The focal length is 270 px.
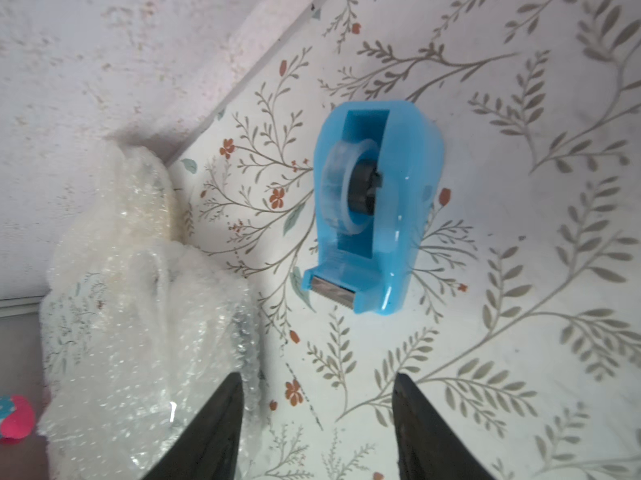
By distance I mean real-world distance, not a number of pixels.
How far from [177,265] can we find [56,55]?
0.18 m

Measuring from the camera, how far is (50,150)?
27.4cm

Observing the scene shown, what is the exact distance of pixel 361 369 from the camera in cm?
16.8

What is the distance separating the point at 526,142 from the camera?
126 millimetres

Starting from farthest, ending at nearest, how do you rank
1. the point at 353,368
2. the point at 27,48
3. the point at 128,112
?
the point at 128,112
the point at 27,48
the point at 353,368

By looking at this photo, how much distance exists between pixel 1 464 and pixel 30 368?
0.481ft

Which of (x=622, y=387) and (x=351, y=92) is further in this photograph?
(x=351, y=92)

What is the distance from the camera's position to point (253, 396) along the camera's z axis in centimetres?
19.0

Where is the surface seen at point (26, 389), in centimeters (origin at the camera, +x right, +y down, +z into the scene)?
(-58.7, 27.8, 53.7)

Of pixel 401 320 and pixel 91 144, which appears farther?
pixel 91 144

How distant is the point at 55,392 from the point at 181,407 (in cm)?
50.9

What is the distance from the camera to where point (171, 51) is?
0.23m

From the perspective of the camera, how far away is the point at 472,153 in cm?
13.8

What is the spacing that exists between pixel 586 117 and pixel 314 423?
214mm

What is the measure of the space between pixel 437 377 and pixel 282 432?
12.4cm

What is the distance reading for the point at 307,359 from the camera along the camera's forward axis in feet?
0.62

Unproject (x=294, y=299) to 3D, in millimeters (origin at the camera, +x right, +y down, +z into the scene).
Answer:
(-19, 40, 198)

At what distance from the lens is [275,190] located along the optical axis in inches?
8.26

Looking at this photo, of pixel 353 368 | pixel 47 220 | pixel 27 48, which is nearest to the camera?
pixel 353 368

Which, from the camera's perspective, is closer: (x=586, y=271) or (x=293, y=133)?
(x=586, y=271)

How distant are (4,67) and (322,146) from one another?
259 mm

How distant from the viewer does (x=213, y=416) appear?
0.07 metres

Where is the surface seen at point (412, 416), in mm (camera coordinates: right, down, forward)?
(26, 46, 77)
